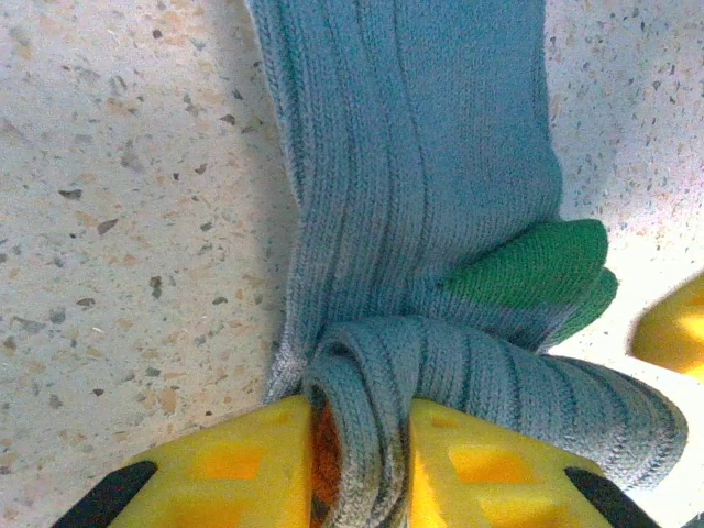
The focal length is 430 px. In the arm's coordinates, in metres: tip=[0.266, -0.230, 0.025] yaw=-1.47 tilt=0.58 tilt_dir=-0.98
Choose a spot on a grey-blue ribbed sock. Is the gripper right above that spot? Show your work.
Grey-blue ribbed sock: pixel (418, 165)
Going straight down, the gripper lands at: (357, 420)
Offset right in the picture ~ 0.018 m
Offset up in the picture ~ 0.053 m
Picture right, in the arm's axes = (cos(yaw), sin(yaw)) = (cos(-1.47), sin(-1.47)) = (0.101, -0.995)
Picture up, in the arm's axes = (-sin(yaw), cos(yaw)) = (0.995, 0.101)
Move = offset right * picture right + offset up * picture up = 0.018 * (0.101, -0.995) + 0.053 * (0.995, 0.101) = (0.055, -0.013) m
Goal = tip + move = (0.266, -0.230) + (0.055, -0.013) = (0.321, -0.243) m
Distance to move = sqrt(0.055**2 + (-0.013)**2) = 0.057 m
Lined up (within 0.02 m)? 0.057 >= 0.02, so no
